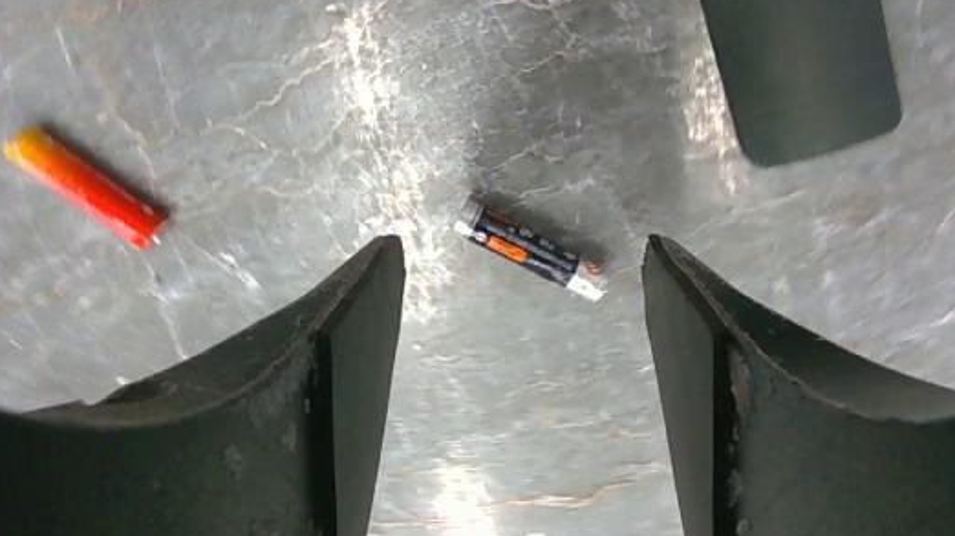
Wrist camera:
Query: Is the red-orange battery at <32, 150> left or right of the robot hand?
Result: left
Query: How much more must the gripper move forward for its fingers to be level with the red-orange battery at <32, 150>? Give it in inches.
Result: 1.6 in
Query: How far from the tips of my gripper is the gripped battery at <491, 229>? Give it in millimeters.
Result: 37 mm
